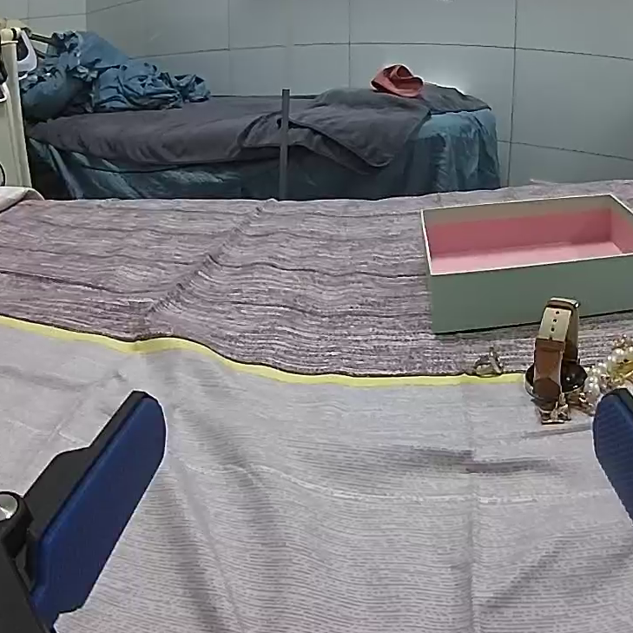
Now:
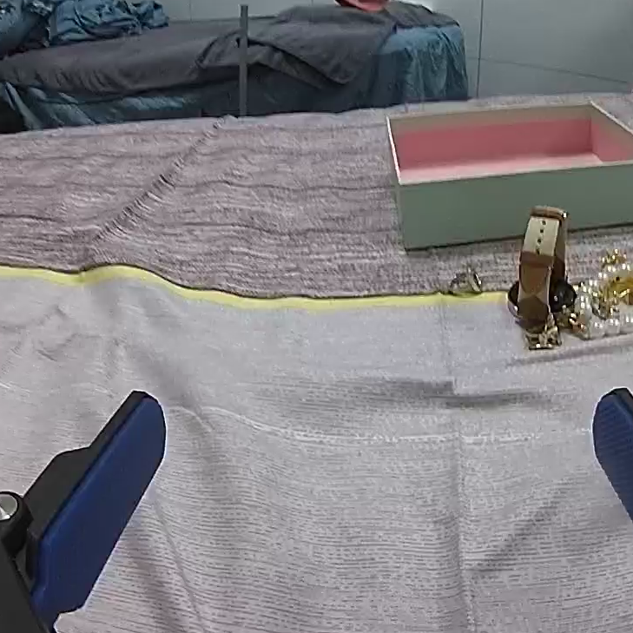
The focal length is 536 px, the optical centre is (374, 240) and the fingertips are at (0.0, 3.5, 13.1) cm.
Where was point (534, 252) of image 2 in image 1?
[547, 339]
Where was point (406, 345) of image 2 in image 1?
[434, 419]
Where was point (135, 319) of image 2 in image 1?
[190, 387]
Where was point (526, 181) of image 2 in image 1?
[547, 271]
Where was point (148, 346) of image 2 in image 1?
[204, 411]
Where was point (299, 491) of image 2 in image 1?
[336, 539]
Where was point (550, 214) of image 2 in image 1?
[563, 304]
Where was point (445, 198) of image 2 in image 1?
[473, 287]
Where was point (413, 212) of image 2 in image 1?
[443, 299]
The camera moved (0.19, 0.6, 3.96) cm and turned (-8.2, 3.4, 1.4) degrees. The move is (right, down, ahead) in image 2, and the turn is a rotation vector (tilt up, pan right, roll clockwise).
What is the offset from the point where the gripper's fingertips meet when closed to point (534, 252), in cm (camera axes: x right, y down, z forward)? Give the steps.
Match in image 1: (547, 339)
Lens distortion: too large to triangulate
Depth by eye ≈ 26.2 cm
Right of the camera ≈ 8.0 cm
Down from the camera ≈ 0.6 cm
From the fingertips = (right, down, depth) - fingertips = (8.0, 0.6, 26.2) - (0.0, 3.5, 13.1) = (8.0, -2.9, 13.1) cm
Is that point where the fingertips would close? no
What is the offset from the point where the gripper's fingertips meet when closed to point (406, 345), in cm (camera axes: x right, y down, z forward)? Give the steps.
Match in image 1: (434, 419)
Lens distortion: too large to triangulate
Depth by eye ≈ 27.3 cm
Right of the camera = (x - centre x) * depth / focal length = (406 - 374) * 27.3 / 536 = 1.6 cm
Down from the camera = (y - centre y) * depth / focal length = (345 - 240) * 27.3 / 536 = 5.3 cm
From the fingertips = (right, down, depth) - fingertips = (1.6, 5.3, 27.3) - (0.0, 3.5, 13.1) = (1.6, 1.8, 14.2) cm
Is that point where the fingertips would close? no
